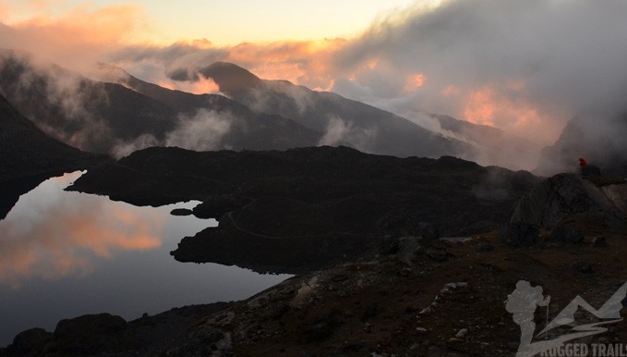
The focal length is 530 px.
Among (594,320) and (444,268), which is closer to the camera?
(594,320)

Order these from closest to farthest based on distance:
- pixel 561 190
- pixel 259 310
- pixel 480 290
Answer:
pixel 480 290 → pixel 259 310 → pixel 561 190

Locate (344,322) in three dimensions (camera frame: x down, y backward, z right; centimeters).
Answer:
(1344, -4981, 292)

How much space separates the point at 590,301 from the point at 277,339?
90.0ft

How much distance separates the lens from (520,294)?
1858 inches

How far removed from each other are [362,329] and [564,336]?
16291mm

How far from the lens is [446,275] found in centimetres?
5319

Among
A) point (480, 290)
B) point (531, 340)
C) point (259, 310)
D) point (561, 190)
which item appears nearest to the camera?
point (531, 340)

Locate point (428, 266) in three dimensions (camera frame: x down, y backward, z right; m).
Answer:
(9.39, -56.82, 12.19)

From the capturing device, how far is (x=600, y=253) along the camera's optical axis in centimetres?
5405

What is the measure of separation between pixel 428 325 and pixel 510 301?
8.01 metres

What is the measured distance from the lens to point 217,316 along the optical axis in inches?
2367

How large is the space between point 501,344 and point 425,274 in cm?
1564

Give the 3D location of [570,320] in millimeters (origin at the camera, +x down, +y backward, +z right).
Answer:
(10866, -41362, 19690)

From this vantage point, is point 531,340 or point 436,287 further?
point 436,287

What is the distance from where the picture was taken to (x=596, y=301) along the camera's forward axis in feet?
145

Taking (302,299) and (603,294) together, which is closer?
(603,294)

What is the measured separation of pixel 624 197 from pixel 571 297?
93.5 feet

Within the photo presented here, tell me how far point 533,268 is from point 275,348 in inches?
1017

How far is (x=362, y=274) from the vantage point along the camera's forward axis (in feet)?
191

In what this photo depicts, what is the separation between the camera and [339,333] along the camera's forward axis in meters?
48.1

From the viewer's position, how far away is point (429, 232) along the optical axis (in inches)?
2630

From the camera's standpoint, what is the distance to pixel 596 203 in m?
67.3
